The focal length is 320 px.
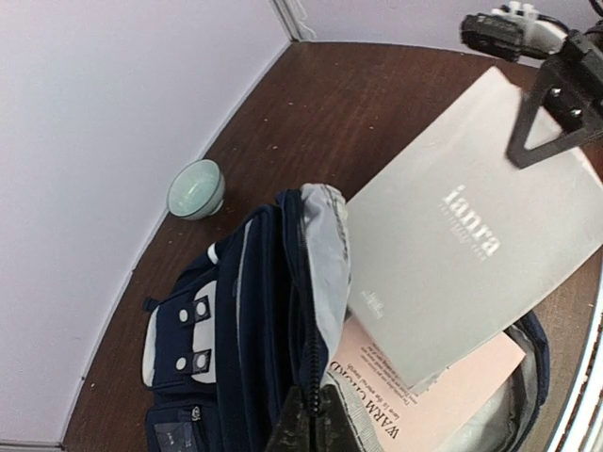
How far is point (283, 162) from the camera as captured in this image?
53.0 cm

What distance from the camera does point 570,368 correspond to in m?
0.254

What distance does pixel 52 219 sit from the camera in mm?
414

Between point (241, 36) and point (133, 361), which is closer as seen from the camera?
point (133, 361)

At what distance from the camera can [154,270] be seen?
540mm

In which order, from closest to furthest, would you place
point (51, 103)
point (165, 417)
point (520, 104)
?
point (520, 104) → point (165, 417) → point (51, 103)

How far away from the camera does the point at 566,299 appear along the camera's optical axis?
28.7 cm

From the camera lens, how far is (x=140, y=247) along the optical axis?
58.0 centimetres

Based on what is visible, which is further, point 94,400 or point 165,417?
point 94,400

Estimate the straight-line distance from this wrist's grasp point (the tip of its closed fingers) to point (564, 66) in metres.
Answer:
0.255

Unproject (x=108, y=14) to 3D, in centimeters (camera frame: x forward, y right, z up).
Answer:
(37.0, -33.7, 37.2)

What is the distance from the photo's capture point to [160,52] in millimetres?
481

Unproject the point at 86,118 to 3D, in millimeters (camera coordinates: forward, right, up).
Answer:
(415, -372, 196)

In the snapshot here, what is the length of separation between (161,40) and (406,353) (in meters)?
0.624

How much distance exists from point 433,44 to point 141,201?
27.67 inches

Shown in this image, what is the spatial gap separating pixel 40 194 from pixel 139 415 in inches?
15.82

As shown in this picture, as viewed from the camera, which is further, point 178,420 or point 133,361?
point 133,361

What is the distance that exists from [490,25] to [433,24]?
46.7 centimetres

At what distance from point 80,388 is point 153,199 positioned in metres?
0.439

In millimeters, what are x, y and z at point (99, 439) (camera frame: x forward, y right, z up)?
(432, -404, -392)

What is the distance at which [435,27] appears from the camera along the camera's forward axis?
540mm

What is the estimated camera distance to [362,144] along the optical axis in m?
0.487

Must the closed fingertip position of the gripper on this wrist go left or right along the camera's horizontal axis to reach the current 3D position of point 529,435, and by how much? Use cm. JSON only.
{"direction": "right", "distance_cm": 24.2}

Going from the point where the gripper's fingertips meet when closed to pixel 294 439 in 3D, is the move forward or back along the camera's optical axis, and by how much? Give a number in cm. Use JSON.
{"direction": "back", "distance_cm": 2.9}

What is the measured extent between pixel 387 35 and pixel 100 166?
67.0 cm

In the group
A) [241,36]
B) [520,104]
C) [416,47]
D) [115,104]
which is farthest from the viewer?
[241,36]

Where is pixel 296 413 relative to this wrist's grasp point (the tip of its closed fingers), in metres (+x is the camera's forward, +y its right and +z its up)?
(-0.019, -0.005, 0.006)
